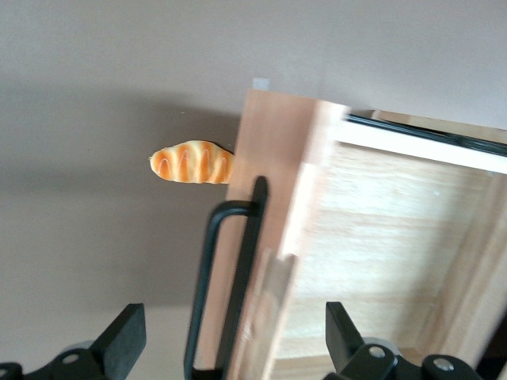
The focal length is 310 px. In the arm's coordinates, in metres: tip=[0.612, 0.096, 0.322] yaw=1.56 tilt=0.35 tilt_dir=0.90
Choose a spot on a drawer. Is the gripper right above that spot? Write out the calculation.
Drawer: pixel (272, 206)
Where the gripper would land: (214, 240)
Error right in the picture: about 0.036 m
Error up in the picture: about 0.030 m
Picture right, in the arm's axes = (cos(yaw), sin(yaw)) = (cos(1.56), sin(1.56)) = (0.011, 1.000)
Picture up, in the arm's axes = (-sin(yaw), cos(yaw)) = (-1.000, 0.011)
Move = error right * picture right + error up * picture up = 0.036 * (0.011, 1.000) + 0.030 * (-1.000, 0.011) = (-0.030, 0.036) m
Target = tip + move = (0.612, 0.096) + (-0.030, 0.036) = (0.582, 0.132) m
Length of the move = sqrt((-0.030)^2 + 0.036^2) = 0.047 m
Lined up (within 0.02 m)? 0.047 >= 0.02, so no
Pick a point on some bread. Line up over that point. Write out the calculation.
Bread: pixel (193, 162)
Where the gripper would land: (214, 240)
Error right in the picture: about 0.009 m (measured parallel to the ground, though from here the point appears left of the landing spot)
Error up in the picture: about -0.007 m (measured parallel to the ground, though from here the point appears above the landing spot)
Picture right, in the arm's axes = (cos(yaw), sin(yaw)) = (cos(1.56), sin(1.56)) = (0.011, 1.000)
Picture up, in the arm's axes = (-sin(yaw), cos(yaw)) = (-1.000, 0.011)
Move = error right * picture right + error up * picture up = 0.009 * (0.011, 1.000) + (-0.007) * (-1.000, 0.011) = (0.007, 0.009) m
Target = tip + move = (0.612, 0.096) + (0.007, 0.009) = (0.619, 0.105) m
Length of the move = sqrt(0.007^2 + 0.009^2) = 0.011 m
Lined up before the move (within 0.02 m)? 0.011 < 0.02, so yes
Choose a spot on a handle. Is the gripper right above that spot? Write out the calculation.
Handle: pixel (238, 308)
Where the gripper would land: (214, 240)
Error right in the picture: about 0.012 m
Error up in the picture: about -0.051 m
Picture right, in the arm's axes = (cos(yaw), sin(yaw)) = (cos(1.56), sin(1.56)) = (0.011, 1.000)
Picture up, in the arm's axes = (-sin(yaw), cos(yaw)) = (-1.000, 0.011)
Move = error right * picture right + error up * picture up = 0.012 * (0.011, 1.000) + (-0.051) * (-1.000, 0.011) = (0.051, 0.011) m
Target = tip + move = (0.612, 0.096) + (0.051, 0.011) = (0.663, 0.107) m
Length of the move = sqrt(0.051^2 + 0.011^2) = 0.052 m
Lined up (within 0.02 m)? 0.052 >= 0.02, so no
